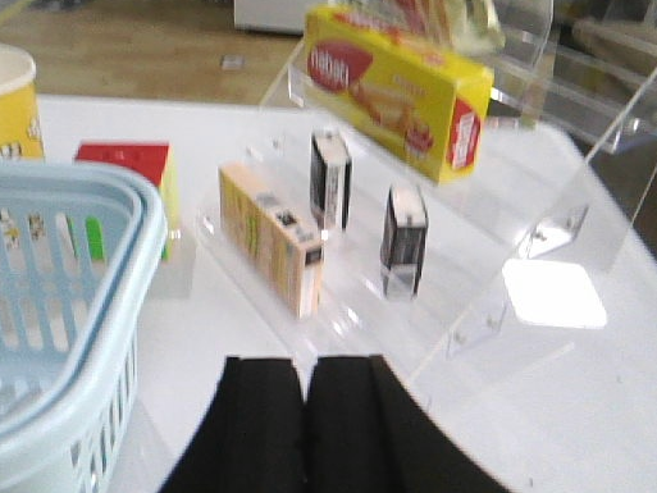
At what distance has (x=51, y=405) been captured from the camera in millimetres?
258

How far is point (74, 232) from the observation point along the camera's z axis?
41.9 centimetres

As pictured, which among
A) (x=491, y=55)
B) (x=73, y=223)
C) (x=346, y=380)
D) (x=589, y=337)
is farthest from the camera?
(x=589, y=337)

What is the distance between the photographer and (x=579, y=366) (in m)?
0.555

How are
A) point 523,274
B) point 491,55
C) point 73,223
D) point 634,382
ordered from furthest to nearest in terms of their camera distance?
point 523,274
point 634,382
point 491,55
point 73,223

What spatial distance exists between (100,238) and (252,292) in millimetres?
196

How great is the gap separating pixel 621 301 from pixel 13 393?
1.790 feet

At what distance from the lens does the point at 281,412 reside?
9.6 centimetres

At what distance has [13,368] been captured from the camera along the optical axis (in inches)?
19.16

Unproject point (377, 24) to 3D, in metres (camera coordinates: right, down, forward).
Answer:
(0.040, -0.182, 0.518)

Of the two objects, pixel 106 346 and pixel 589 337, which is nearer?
pixel 106 346

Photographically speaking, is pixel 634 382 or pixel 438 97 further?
pixel 634 382

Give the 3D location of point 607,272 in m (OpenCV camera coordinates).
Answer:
(0.283, 0.026, 0.663)

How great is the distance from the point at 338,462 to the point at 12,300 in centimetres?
43.4

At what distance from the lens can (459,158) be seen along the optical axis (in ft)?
1.590

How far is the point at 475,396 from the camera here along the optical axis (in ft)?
1.707

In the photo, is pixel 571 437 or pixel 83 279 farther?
pixel 571 437

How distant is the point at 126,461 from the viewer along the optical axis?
0.445 metres

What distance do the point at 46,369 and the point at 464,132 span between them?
368 millimetres

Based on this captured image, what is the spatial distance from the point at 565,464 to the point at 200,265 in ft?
1.175

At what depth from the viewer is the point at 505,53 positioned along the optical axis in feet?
1.584

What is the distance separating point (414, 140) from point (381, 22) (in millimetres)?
110

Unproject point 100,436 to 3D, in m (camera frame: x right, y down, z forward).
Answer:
(-0.135, 0.112, 0.370)
